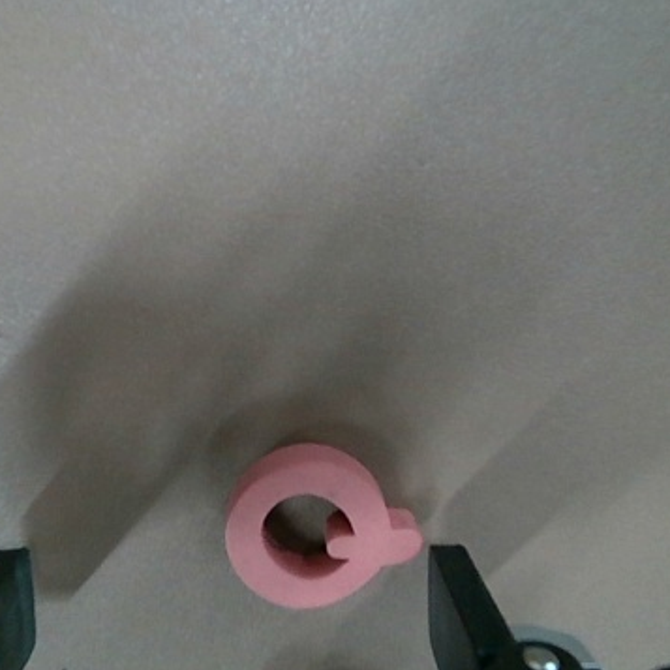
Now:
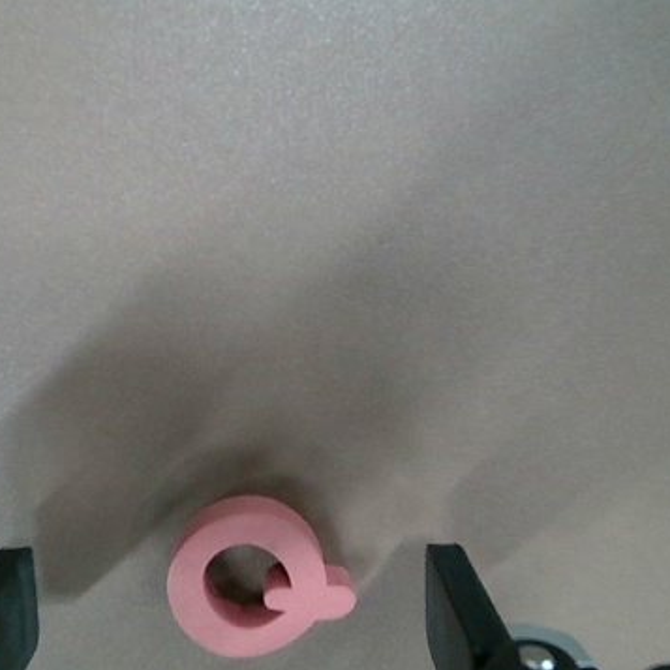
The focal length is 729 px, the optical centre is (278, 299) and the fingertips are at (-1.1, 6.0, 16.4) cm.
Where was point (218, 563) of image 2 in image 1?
[276, 516]
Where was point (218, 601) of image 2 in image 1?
[279, 554]
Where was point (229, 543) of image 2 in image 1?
[285, 495]
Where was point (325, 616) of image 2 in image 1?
[392, 561]
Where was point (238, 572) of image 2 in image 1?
[297, 522]
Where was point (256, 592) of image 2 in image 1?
[318, 541]
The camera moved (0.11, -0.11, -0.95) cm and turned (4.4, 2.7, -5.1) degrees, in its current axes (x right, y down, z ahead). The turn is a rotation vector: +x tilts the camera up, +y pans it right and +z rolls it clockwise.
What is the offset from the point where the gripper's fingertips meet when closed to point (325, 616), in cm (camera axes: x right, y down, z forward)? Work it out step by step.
Match in image 1: (392, 561)
Lens distortion: small
With the camera's turn undone = (392, 561) rotated by (-4.4, -2.7, 5.1) degrees = (333, 632)
Disparity in y = 632 - 616 = 16 px
Pixels from centre = 632 - 299 = 333 px
Depth = (focal length * move down - pixels from centre * move ahead) / disparity = (729 * (-0.11) - 333 * (-0.95)) / 16 = (-80.19 - (-316.35)) / 16 = 236.16 / 16 = 14.8 cm
Right of the camera = (x - centre x) * depth / focal length = (325 - 278) * 14.8 / 729 = 1.0 cm
Down from the camera = (y - centre y) * depth / focal length = (616 - 299) * 14.8 / 729 = 6.4 cm
From the fingertips = (right, down, depth) - fingertips = (1.0, 6.4, 14.8) - (-1.1, 6.0, 16.4) = (2.1, 0.4, -1.6) cm
If I closed now, would that point be between the fingertips? maybe
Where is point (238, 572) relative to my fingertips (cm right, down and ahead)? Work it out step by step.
Match in image 1: (297, 522)
Lens distortion: small
With the camera's turn undone = (297, 522) rotated by (-4.4, -2.7, 5.1) degrees = (240, 584)
Disparity in y = 584 - 572 = 12 px
Pixels from centre = 584 - 299 = 285 px
Depth = (focal length * move down - pixels from centre * move ahead) / disparity = (729 * (-0.11) - 285 * (-0.95)) / 12 = (-80.19 - (-270.75)) / 12 = 190.56 / 12 = 15.9 cm
Right of the camera = (x - centre x) * depth / focal length = (238 - 278) * 15.9 / 729 = -0.9 cm
Down from the camera = (y - centre y) * depth / focal length = (572 - 299) * 15.9 / 729 = 6.0 cm
From the fingertips = (right, down, depth) - fingertips = (-0.9, 6.0, 15.9) - (-1.1, 6.0, 16.4) = (0.2, 0.0, -0.5) cm
If I closed now, would that point be between the fingertips? yes
